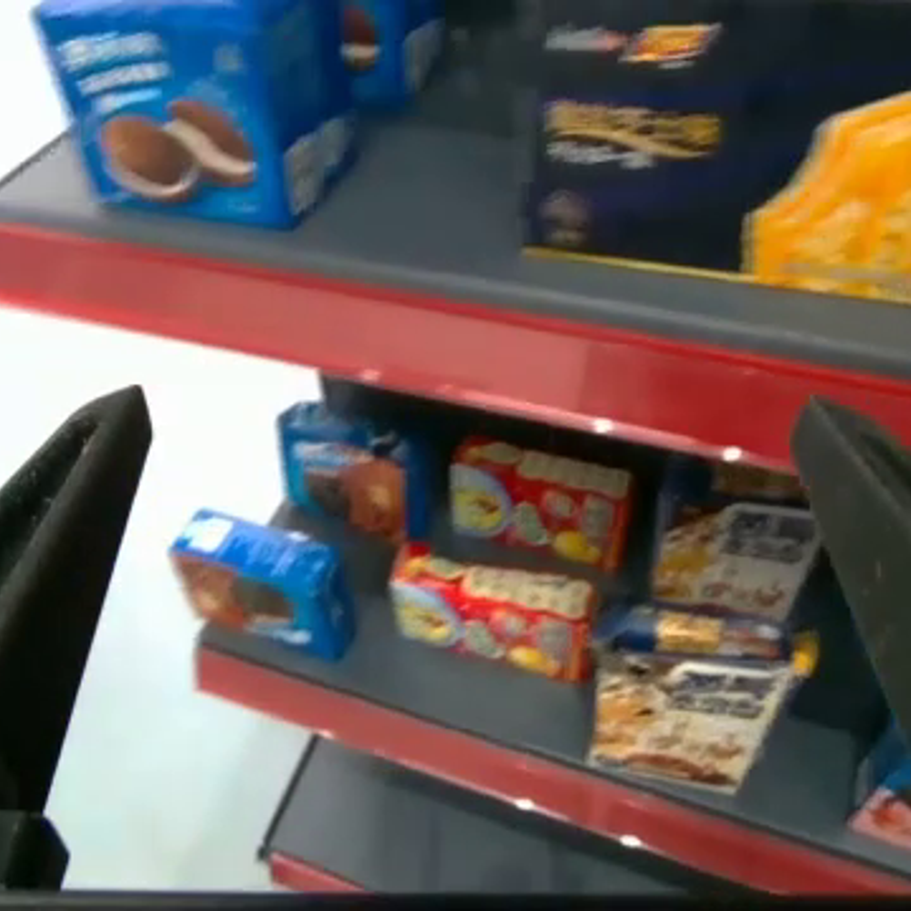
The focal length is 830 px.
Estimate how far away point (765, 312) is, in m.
0.29
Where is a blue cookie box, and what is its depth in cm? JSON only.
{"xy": [239, 54], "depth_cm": 31.1}
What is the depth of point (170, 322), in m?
0.37
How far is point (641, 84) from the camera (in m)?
0.28
